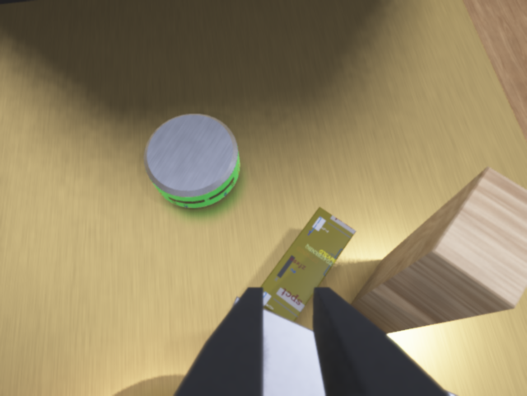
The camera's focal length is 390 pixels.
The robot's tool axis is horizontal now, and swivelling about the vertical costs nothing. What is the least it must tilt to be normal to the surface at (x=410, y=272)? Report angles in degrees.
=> roughly 0°
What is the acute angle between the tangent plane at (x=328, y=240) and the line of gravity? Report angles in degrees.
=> roughly 90°
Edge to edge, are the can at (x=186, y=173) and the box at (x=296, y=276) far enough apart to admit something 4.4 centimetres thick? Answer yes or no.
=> yes
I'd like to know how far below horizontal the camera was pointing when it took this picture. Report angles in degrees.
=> roughly 68°
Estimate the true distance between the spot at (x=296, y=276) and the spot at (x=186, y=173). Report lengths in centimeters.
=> roughly 13.4 centimetres
